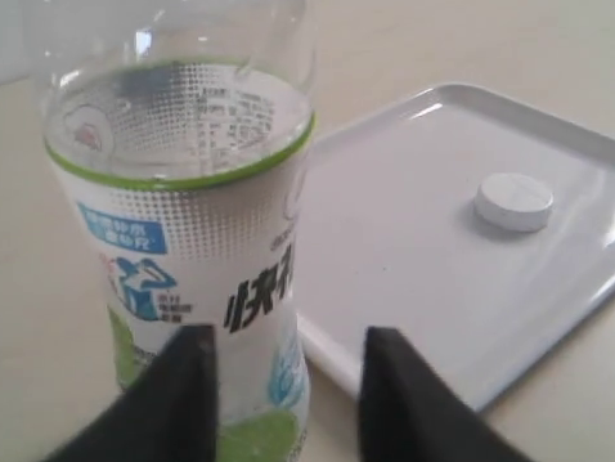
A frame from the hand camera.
<question>Along the viewing direction, how far away is the spot at [25, 158]?
A. 0.259m B. 0.414m</question>
<answer>B</answer>
<question>Find the distance between the spot at [429, 68] and the spot at [337, 337].
A. 0.309m B. 0.213m</question>
<answer>A</answer>
<question>What is the Euclidean distance between the spot at [25, 158] and the spot at [73, 314]?
A. 0.109m B. 0.161m</question>
<answer>B</answer>
<question>Tell me the distance between the spot at [52, 155] and the spot at [351, 251].
A. 0.455m B. 0.101m C. 0.215m</question>
<answer>C</answer>
<question>How far into the scene is the spot at [73, 314], counting from the camera?
A. 0.301m B. 0.549m</question>
<answer>A</answer>
<question>What is the distance between the camera and the spot at [345, 170]?
A. 0.403m B. 0.833m C. 1.725m D. 3.571m</question>
<answer>A</answer>
